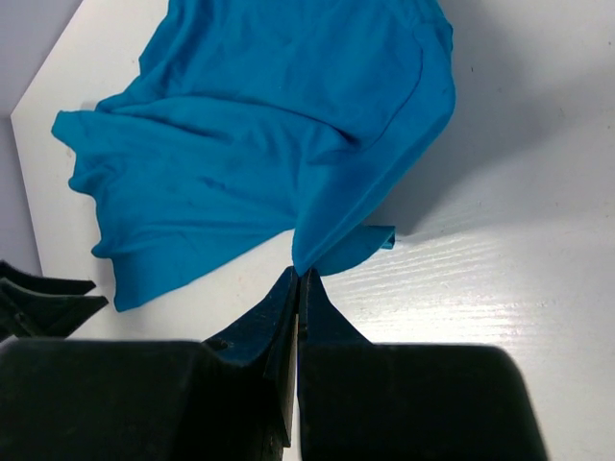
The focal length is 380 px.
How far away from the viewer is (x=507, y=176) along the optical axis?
237mm

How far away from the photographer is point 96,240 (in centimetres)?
60.2

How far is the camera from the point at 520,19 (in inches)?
8.87

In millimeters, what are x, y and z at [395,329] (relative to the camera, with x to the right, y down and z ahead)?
(63, 80, 296)

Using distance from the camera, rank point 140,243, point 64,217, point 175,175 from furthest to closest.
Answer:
point 64,217
point 140,243
point 175,175

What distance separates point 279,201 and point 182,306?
0.23 meters

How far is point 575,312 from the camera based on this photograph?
0.22 m

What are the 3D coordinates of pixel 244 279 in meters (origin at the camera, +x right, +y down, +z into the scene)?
(-0.074, 0.053, 0.397)

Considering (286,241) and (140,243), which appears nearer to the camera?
(286,241)

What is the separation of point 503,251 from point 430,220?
5.1cm

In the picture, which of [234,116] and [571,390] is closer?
[571,390]

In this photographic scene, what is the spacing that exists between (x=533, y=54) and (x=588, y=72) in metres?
0.03

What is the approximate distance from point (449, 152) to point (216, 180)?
0.753 feet

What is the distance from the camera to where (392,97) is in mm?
266

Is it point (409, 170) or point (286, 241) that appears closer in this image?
point (409, 170)

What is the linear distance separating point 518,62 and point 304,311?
219mm

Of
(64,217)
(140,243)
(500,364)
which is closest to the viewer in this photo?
(500,364)

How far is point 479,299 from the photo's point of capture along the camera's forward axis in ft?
0.84

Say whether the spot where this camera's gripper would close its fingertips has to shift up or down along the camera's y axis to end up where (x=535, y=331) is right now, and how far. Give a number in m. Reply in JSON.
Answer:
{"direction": "down", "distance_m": 0.047}

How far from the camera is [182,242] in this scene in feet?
1.48

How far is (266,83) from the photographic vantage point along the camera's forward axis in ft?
1.11

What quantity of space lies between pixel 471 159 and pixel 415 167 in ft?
0.13

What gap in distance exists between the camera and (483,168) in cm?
24.6

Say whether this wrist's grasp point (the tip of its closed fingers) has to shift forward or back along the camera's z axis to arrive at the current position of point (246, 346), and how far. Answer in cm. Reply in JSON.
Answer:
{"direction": "back", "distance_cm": 7.5}

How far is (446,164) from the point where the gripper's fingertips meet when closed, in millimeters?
159

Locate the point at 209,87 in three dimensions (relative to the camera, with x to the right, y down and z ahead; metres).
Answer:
(-0.110, -0.145, 0.389)

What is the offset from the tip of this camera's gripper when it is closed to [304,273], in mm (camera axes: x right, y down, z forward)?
(1, -2, -14)
